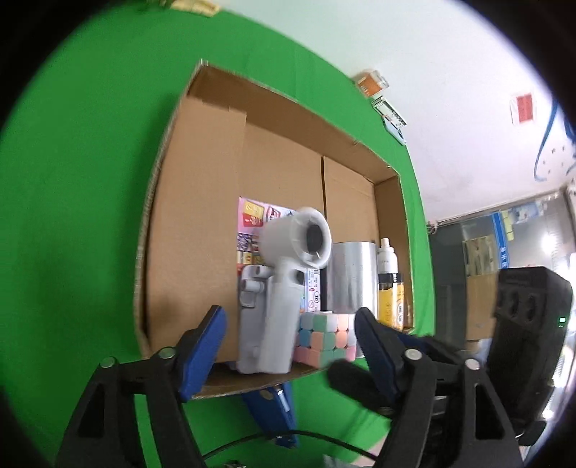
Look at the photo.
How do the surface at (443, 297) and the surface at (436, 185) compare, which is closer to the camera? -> the surface at (436, 185)
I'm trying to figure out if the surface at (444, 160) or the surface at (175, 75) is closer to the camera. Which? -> the surface at (175, 75)
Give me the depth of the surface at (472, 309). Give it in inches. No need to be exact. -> 64 in
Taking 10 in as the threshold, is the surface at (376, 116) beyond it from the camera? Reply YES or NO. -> YES
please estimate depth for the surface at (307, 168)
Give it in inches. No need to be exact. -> 12 in
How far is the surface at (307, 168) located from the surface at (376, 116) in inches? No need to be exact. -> 18 in
